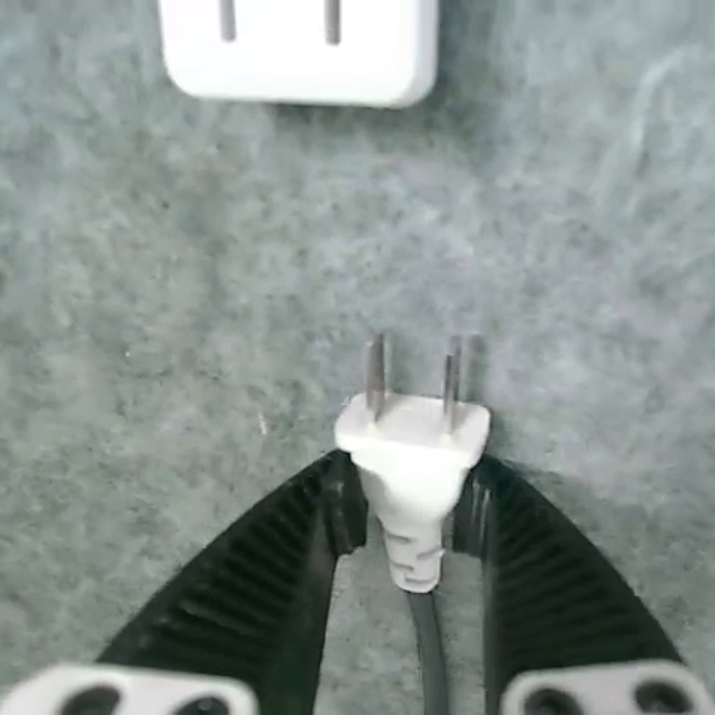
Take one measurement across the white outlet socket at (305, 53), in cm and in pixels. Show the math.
Physical span ≈ 3.1 cm
Edge pixels: (163, 53), (437, 53)
Span in pixels = 437 - 163 = 274 px
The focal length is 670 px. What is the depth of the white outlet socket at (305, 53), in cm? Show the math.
Depth = focal length × physical span / span in pixels = 670 × 3.1 / 274 = 7.6 cm
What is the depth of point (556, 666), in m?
0.079
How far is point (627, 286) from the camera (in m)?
0.102
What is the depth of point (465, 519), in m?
0.112
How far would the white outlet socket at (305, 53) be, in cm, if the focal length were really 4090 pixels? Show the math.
Depth = focal length × physical span / span in pixels = 4090 × 3.1 / 274 = 46.3 cm
